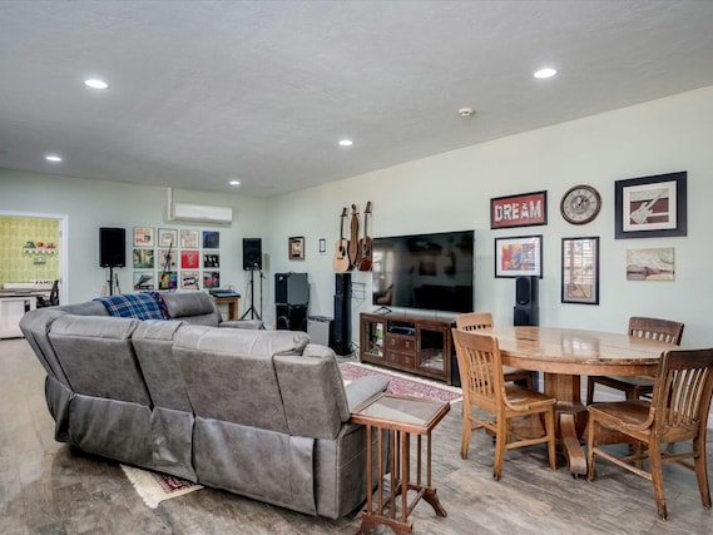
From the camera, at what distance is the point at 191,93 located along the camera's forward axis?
3145 millimetres

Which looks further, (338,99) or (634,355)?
(338,99)

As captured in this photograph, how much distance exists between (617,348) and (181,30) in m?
3.05

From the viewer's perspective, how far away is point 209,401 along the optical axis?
2.05 m

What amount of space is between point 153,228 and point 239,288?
180 centimetres

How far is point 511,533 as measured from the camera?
1905 millimetres

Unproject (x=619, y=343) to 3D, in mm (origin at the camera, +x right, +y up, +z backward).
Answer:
(1623, -472, -2610)

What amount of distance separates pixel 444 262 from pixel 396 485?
2988 millimetres

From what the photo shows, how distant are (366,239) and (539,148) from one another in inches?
97.8

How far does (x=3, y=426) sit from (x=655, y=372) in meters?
4.37

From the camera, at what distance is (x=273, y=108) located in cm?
347

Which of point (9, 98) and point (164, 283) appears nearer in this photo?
point (9, 98)

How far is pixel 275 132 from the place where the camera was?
408cm

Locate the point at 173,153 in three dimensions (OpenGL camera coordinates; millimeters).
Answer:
(-2107, 1313, -4809)

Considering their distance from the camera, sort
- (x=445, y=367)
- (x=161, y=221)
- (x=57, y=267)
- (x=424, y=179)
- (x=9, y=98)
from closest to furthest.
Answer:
(x=9, y=98)
(x=445, y=367)
(x=424, y=179)
(x=161, y=221)
(x=57, y=267)

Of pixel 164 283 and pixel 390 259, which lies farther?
pixel 164 283

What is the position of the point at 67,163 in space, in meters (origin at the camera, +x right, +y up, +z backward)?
(-3.67, 1.32, -5.28)

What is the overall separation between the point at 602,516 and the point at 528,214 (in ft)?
8.96

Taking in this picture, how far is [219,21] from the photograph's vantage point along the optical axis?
222 cm

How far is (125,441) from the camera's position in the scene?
238 centimetres

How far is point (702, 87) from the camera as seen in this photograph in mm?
3112

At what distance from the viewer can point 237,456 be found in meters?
2.04

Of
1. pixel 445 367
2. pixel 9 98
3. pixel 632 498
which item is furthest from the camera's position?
pixel 445 367
